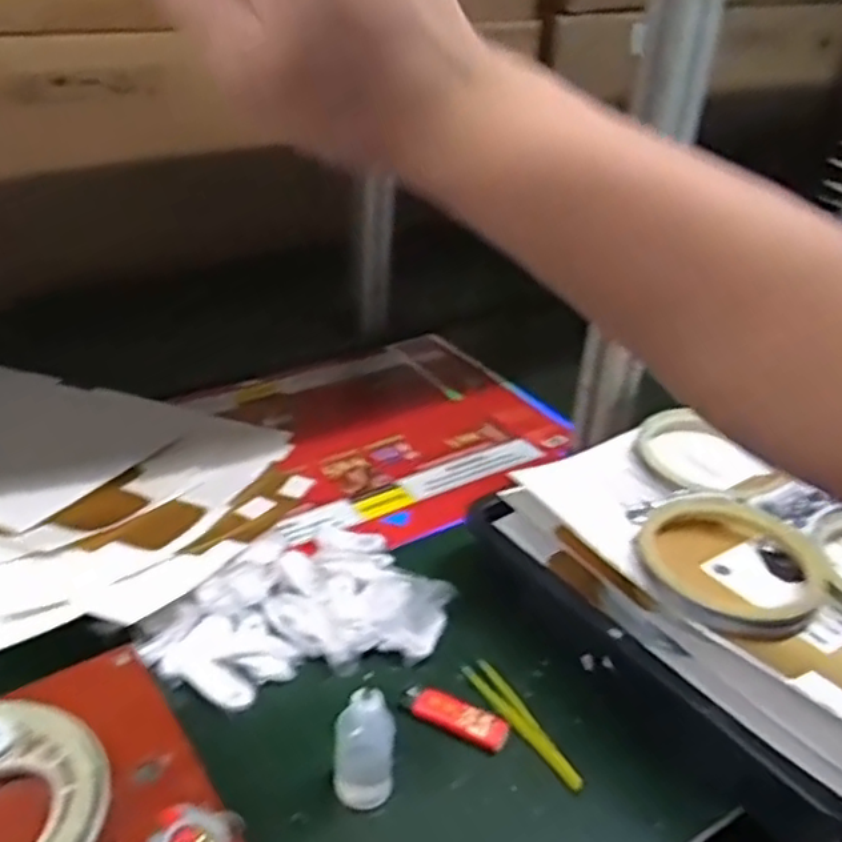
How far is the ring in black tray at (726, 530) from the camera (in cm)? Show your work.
Edges: (643, 520), (820, 608)
Physical size ≈ 14.3 cm
Size in the image = √((820 - 643)² + (608 - 520)²) = 198 px
Focal length ≈ 820 px
Depth = focal length × physical size / size in the image = 820 × 14.3 / 198 = 59.2 cm
